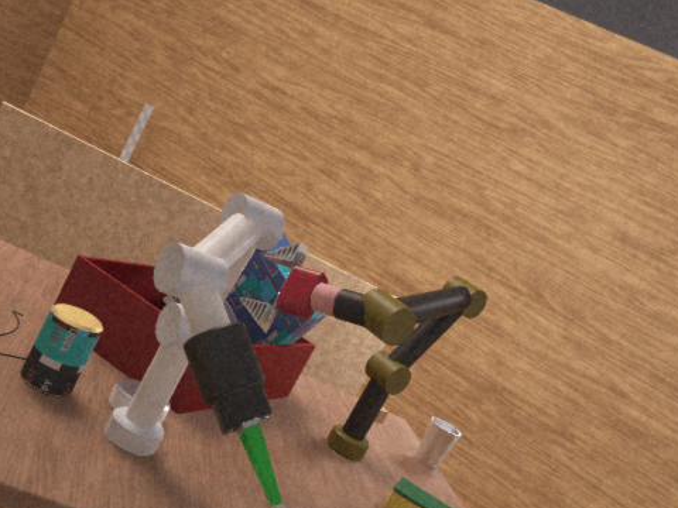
Input: The cup @ (437, 442) vs the can @ (61, 350): is the first one nearer the camera?
Output: No
Input: The spot at pixel (57, 352) vs the spot at pixel (390, 357): is the first one nearer the camera?
Output: Yes
Input: The spot at pixel (52, 325) vs the spot at pixel (98, 345): is the first one nearer the camera?
Output: Yes
